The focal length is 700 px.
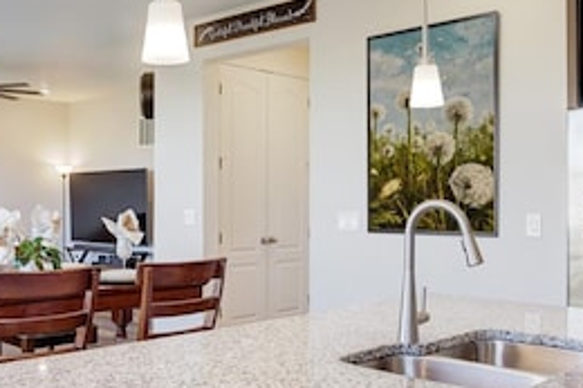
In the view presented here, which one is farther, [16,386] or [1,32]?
[1,32]

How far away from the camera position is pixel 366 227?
442cm

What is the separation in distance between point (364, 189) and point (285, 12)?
134cm

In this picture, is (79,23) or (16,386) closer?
(16,386)

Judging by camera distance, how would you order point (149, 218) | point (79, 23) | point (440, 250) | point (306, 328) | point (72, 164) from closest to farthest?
point (306, 328) < point (440, 250) < point (79, 23) < point (149, 218) < point (72, 164)

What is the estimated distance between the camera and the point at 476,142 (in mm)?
4019

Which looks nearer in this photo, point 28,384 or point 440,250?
point 28,384

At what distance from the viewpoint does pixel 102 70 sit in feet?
24.1

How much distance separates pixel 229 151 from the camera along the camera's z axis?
560 cm

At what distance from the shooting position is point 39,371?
145 centimetres

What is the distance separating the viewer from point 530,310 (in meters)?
2.61

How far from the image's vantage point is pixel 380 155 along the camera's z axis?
4341 mm

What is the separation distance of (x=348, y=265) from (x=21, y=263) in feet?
6.98

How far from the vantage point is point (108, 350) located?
167 cm

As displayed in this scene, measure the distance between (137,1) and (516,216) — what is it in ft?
9.20

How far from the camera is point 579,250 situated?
361 centimetres

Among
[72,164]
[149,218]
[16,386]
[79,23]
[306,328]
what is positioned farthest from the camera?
[72,164]

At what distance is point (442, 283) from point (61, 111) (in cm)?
691

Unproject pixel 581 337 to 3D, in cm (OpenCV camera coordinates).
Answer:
(79, 40, 209)

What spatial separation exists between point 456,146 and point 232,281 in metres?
2.19

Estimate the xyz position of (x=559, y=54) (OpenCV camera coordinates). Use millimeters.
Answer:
(1300, -686, 3773)

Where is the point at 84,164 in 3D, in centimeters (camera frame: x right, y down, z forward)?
(-282, -40, 924)

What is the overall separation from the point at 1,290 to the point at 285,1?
309 cm
